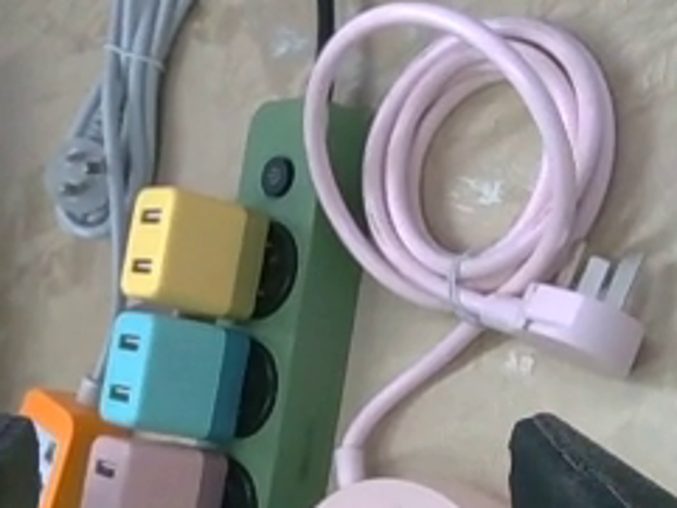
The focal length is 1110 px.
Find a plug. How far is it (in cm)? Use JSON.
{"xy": [585, 321], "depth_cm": 30.8}
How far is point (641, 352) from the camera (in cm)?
32.8
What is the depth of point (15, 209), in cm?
61.9
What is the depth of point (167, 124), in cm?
52.4
